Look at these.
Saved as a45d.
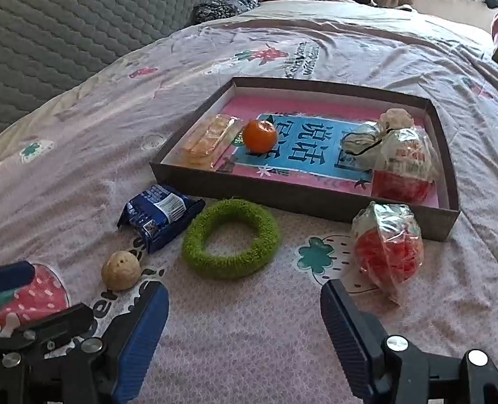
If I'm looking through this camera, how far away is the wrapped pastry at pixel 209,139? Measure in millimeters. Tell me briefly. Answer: Maybe 318 millimetres.
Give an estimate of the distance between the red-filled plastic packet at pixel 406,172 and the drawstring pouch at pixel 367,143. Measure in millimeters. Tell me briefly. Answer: Roughly 82 millimetres in a straight line.
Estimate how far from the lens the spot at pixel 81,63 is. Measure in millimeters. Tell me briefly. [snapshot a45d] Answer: 714 millimetres, roughly.
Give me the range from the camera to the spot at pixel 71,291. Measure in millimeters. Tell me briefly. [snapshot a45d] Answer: About 218 millimetres from the camera.
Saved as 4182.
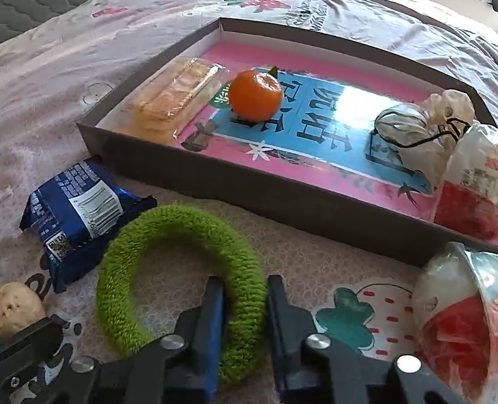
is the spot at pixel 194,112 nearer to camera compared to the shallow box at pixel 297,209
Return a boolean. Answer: false
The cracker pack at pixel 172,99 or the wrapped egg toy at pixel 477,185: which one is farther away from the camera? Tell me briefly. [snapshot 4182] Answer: The cracker pack sits farther back.
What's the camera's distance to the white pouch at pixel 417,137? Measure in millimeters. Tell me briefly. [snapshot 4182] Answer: 174 millimetres.
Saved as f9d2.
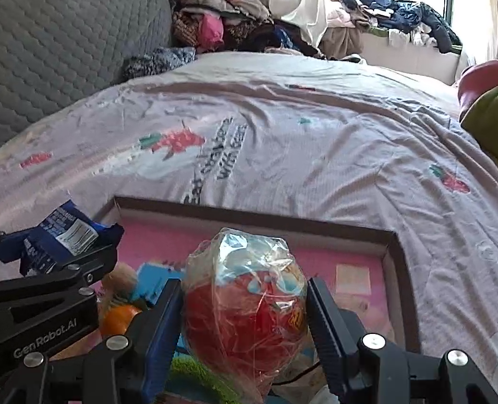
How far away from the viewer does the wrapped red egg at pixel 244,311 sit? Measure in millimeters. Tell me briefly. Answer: Depth: 94 millimetres.
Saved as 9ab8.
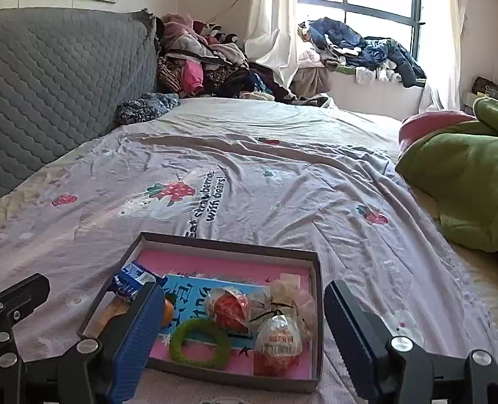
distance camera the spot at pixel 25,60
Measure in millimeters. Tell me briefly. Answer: 690 millimetres from the camera.
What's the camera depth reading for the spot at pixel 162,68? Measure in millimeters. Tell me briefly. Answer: About 1692 millimetres from the camera.
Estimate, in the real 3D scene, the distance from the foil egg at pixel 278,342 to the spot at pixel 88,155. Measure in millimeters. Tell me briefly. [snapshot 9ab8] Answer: Estimated: 810 millimetres.
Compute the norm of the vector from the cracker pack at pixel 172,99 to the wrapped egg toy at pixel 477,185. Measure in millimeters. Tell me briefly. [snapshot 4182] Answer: Straight line: 189 millimetres.
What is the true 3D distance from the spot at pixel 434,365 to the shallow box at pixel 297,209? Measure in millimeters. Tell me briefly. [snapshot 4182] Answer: I'd say 96 millimetres.
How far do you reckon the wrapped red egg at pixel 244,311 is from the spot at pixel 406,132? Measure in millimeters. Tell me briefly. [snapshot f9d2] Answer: 536 millimetres
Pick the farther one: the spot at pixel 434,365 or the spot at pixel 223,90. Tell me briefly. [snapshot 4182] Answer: Farther: the spot at pixel 223,90
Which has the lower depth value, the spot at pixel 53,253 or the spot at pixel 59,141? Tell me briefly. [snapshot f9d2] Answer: Looks like the spot at pixel 53,253.
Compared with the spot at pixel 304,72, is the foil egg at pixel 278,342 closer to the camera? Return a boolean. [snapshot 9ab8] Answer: true
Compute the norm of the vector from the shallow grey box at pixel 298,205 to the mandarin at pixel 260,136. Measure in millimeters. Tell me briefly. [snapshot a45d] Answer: ~99 millimetres
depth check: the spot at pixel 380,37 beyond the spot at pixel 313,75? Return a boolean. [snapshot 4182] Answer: true
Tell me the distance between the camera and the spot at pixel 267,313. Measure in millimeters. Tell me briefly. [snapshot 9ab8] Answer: Approximately 344 millimetres.
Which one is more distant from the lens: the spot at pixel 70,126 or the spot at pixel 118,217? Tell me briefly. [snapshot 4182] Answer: The spot at pixel 70,126 lies farther out.
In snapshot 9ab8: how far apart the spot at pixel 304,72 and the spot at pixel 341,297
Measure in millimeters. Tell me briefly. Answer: Looks like 2685 millimetres.
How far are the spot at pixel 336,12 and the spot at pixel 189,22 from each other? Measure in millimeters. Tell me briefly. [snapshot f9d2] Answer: Looks like 1291 millimetres.
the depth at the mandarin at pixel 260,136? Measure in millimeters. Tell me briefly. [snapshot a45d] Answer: I'd estimate 312 millimetres.
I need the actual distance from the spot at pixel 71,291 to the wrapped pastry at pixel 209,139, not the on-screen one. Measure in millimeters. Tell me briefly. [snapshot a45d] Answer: Just about 212 millimetres.
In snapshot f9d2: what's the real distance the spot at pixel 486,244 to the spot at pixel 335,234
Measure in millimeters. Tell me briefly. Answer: I'd say 206 millimetres.
